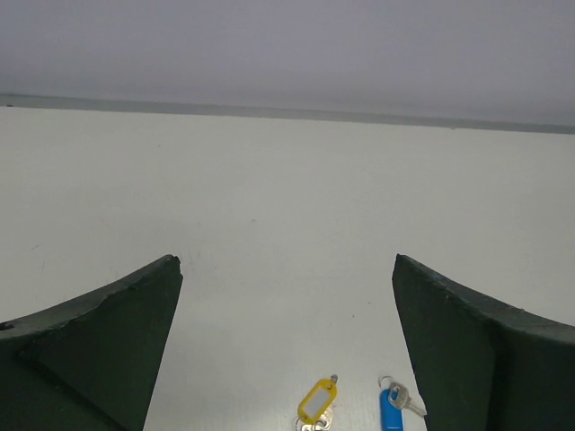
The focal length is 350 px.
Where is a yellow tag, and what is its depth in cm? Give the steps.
Location: (322, 394)
Edge pixels: (310, 391), (328, 405)
Span in the image = √((328 - 310)² + (405 - 391)²) = 23 px
Actual span ≈ 2.3 cm
Depth = focal length × actual span / span in the image = 350 × 2.3 / 23 = 35.0 cm
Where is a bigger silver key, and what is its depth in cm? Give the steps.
Location: (402, 401)
Edge pixels: (390, 387), (418, 415)
Span in the image = √((418 - 390)² + (415 - 387)²) = 40 px
Actual span ≈ 4.0 cm
Depth = focal length × actual span / span in the image = 350 × 4.0 / 40 = 35.0 cm
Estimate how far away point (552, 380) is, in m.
0.059
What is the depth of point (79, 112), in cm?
48.9
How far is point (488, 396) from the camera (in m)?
0.077
